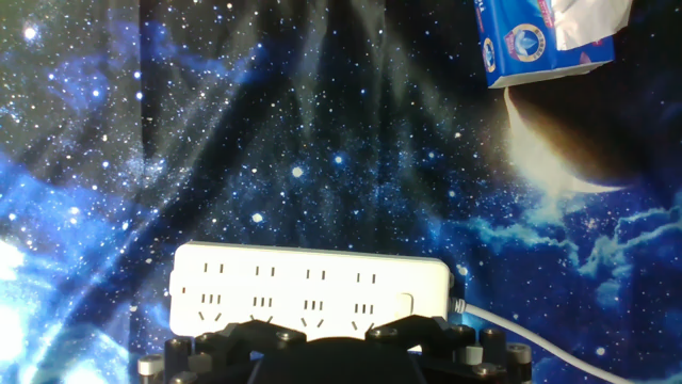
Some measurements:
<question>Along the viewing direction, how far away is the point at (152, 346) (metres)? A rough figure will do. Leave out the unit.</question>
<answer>0.41</answer>
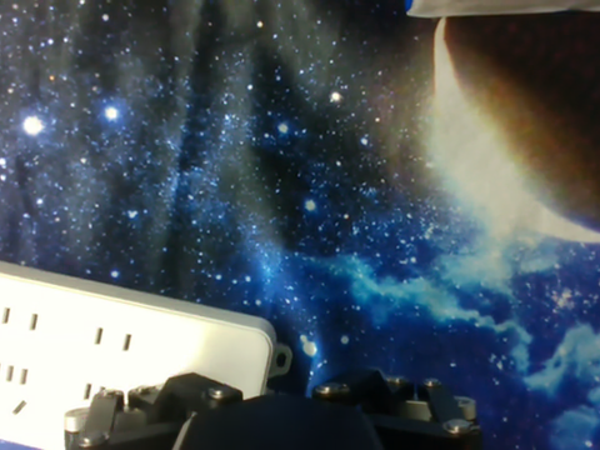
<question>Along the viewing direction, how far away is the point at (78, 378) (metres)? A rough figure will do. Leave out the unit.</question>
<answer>0.24</answer>
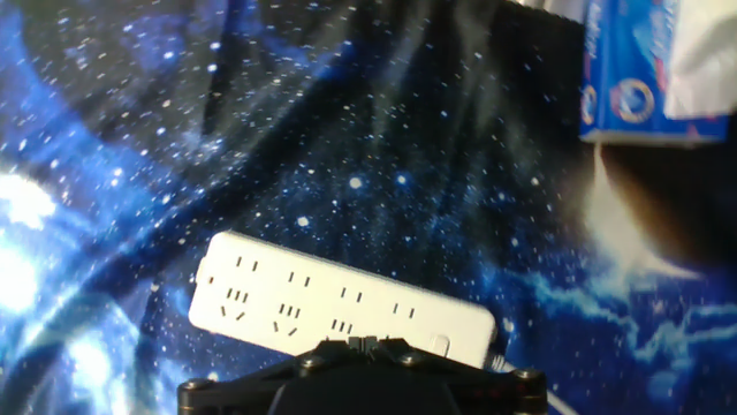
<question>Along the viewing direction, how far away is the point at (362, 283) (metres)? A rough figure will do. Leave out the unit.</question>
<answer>0.39</answer>
